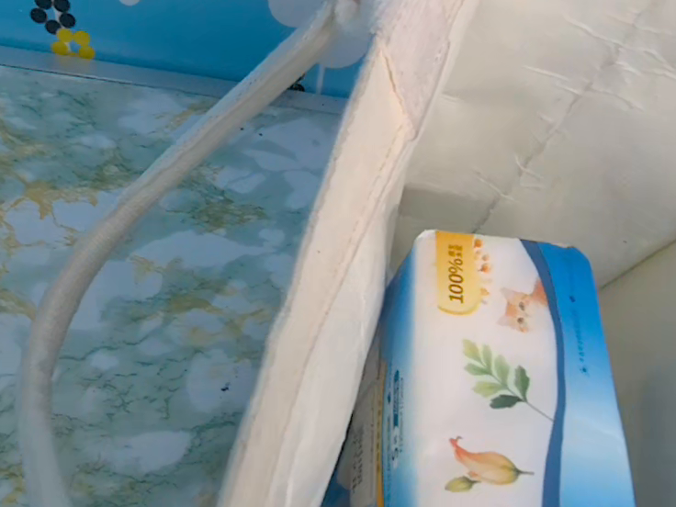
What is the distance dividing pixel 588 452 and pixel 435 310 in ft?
0.197

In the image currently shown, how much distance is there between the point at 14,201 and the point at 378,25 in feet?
1.198

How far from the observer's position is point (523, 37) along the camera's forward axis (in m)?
0.243

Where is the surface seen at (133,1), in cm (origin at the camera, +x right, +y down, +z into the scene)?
(-17.6, -20.4, 51.2)

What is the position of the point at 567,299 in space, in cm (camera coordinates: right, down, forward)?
(7.5, 1.6, 23.8)

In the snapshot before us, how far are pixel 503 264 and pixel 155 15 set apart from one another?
1.350ft

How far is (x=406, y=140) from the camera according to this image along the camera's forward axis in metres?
0.154

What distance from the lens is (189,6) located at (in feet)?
1.728

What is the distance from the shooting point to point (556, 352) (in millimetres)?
227

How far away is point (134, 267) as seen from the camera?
0.431 m

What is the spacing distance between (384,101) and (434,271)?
0.319 feet

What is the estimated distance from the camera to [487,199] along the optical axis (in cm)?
29.9

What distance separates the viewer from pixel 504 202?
11.77 inches

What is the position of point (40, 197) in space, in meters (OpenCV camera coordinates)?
(-0.221, -0.041, 0.427)

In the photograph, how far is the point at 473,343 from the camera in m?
0.223

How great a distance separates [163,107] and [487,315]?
1.223ft

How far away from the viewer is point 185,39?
1.803ft

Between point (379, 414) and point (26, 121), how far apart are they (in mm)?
383
